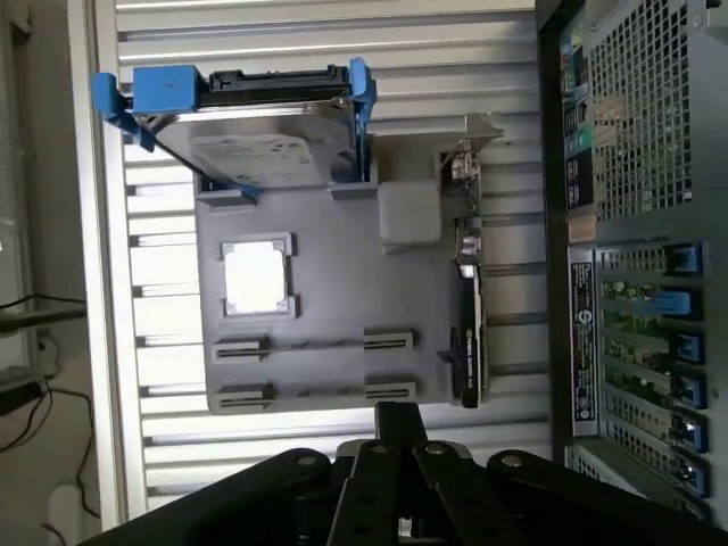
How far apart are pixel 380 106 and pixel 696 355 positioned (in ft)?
0.871

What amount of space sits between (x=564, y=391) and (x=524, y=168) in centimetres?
17.4

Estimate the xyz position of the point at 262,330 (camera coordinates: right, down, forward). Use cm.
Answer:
(-7.7, 4.0, 34.2)

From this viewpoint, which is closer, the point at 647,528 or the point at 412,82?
the point at 647,528

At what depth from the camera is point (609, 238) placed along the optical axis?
0.902 feet

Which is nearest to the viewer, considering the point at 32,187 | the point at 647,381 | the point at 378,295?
the point at 647,381

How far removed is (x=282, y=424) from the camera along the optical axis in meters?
0.353

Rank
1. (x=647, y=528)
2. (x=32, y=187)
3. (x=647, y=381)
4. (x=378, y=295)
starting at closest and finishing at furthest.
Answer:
1. (x=647, y=528)
2. (x=647, y=381)
3. (x=378, y=295)
4. (x=32, y=187)

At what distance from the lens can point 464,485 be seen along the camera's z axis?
88 mm

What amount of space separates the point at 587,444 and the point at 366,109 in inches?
11.16

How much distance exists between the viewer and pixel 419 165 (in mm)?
343

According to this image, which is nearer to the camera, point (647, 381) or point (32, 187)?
point (647, 381)

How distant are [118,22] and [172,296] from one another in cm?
22.1

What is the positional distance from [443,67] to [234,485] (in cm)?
34.4

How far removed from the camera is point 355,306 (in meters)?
0.342

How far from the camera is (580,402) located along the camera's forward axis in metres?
0.334

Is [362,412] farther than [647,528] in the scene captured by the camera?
Yes

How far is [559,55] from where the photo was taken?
0.326 meters

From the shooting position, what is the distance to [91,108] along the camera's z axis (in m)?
0.351

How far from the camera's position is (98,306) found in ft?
1.150

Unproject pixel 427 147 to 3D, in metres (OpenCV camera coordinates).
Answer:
(0.049, -0.101, 0.343)

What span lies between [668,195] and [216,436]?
1.124ft

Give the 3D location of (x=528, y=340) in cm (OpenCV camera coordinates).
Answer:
(13.0, 4.9, 35.1)
